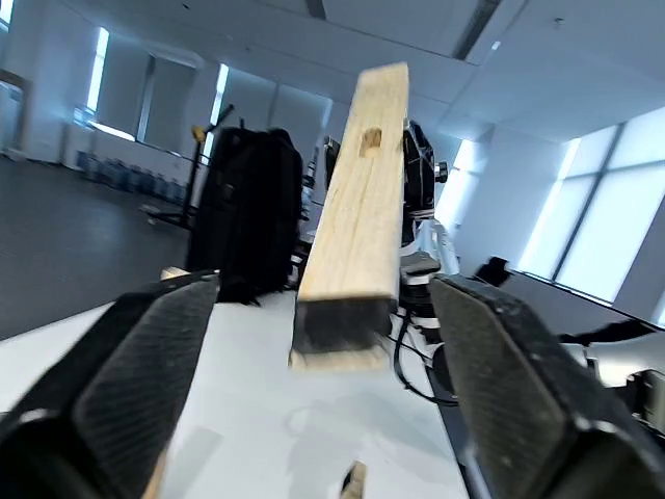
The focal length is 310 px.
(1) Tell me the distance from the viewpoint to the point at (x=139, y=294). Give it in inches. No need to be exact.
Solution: 3 in
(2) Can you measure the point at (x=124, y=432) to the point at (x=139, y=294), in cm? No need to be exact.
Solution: 3 cm
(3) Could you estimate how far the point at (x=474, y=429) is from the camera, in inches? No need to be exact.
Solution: 3 in
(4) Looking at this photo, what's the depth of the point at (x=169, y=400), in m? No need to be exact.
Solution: 0.07 m
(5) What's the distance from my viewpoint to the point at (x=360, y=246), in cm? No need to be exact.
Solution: 16 cm
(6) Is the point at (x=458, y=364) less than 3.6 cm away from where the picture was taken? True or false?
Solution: false
